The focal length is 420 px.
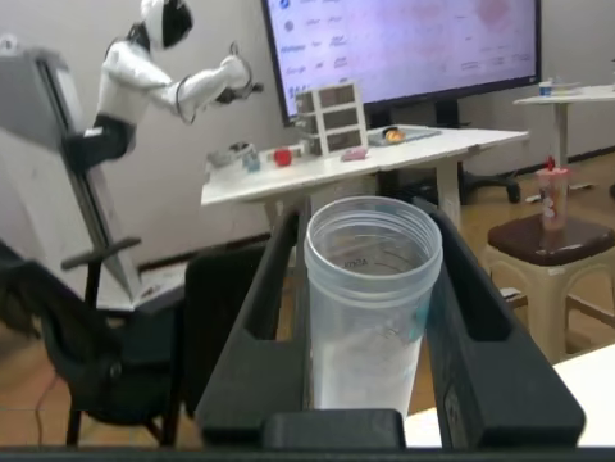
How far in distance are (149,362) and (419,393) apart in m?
0.88

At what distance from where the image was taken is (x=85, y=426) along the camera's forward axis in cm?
149.9

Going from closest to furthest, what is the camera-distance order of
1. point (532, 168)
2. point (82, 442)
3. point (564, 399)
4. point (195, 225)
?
point (564, 399), point (82, 442), point (195, 225), point (532, 168)

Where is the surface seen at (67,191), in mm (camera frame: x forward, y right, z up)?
(1578, -892, 146)

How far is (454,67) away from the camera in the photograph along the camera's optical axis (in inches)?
107.43

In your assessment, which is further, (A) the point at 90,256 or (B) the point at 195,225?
(B) the point at 195,225

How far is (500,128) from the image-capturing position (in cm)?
333.0

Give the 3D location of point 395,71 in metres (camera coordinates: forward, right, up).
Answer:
(2.651, 0.574, 1.036)

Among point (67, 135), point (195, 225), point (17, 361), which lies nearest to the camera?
point (67, 135)

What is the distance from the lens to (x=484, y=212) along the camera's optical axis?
9.165 ft

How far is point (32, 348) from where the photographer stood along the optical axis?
2.18m

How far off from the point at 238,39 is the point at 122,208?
1.37 metres

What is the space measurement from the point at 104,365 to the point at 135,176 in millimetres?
2296

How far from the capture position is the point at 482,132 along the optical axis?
164.2 centimetres

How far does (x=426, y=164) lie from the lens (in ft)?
4.75

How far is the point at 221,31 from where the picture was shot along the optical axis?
2.65 meters

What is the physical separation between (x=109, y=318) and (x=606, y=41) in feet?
12.98

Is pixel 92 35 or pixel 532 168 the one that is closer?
pixel 92 35

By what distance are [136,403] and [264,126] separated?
2.33 m

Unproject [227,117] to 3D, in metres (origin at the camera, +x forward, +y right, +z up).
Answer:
(2.851, -0.541, 0.775)

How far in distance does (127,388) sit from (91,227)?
39.19 inches

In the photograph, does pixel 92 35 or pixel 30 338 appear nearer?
pixel 30 338

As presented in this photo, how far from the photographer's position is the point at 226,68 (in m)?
1.31
